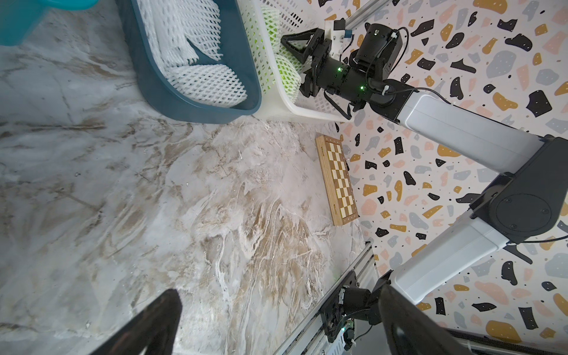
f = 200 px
The gripper's vertical error to the dark blue tub at 164,98, expressed in its own frame, is 6.9 cm up.
The along-axis distance from the fingertips to the white basket at 288,111 works out to 26.9 cm.
Before approaching the white basket at 288,111, the arm must first move 1.3 cm to the right and 4.2 cm up.
The dark blue tub at 164,98 lies ahead of the gripper tips, along the gripper axis, by 17.3 cm.
